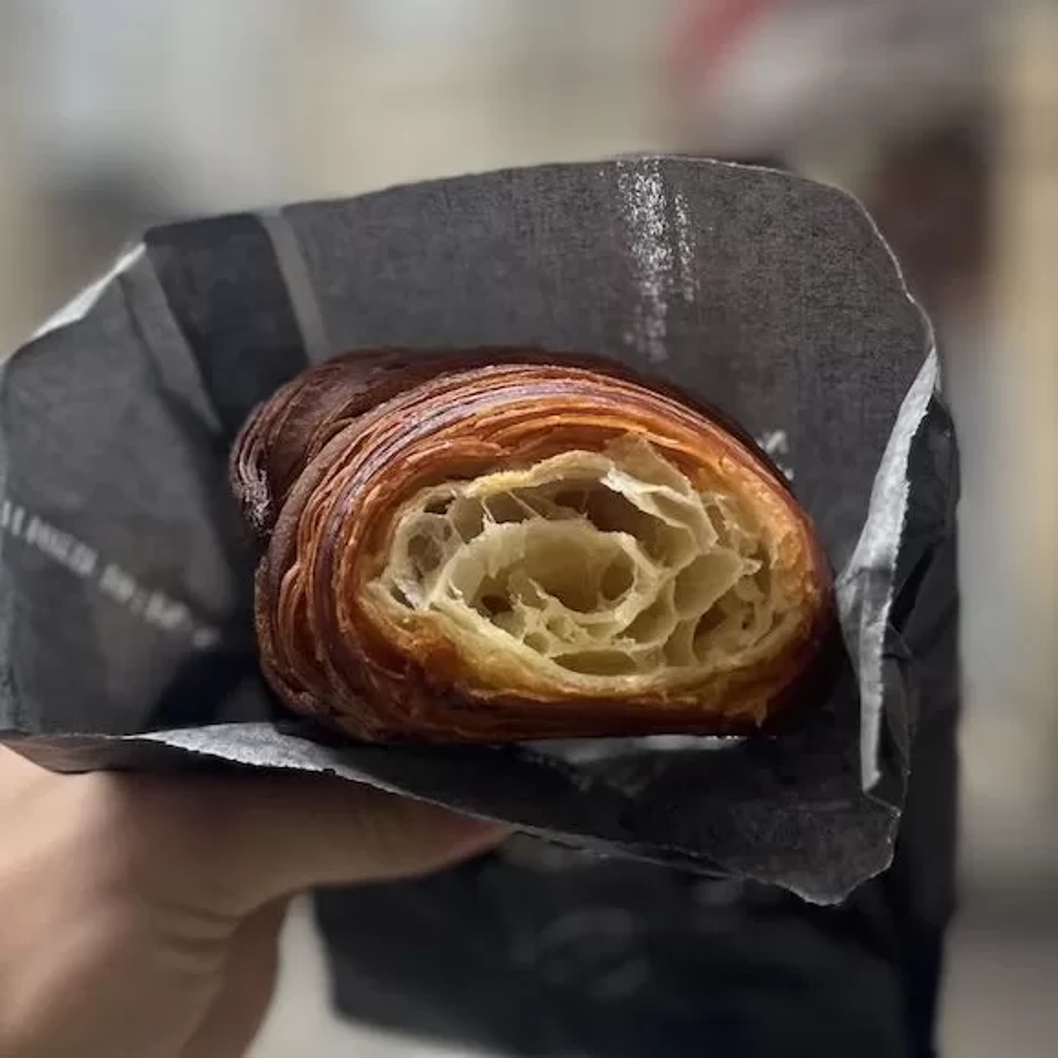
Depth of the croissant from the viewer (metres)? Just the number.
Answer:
0.339
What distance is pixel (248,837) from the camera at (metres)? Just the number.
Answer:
0.402
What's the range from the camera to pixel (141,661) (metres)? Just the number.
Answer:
0.429
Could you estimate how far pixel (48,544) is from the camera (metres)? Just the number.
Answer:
0.421
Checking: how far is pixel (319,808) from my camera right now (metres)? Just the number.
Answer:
0.398
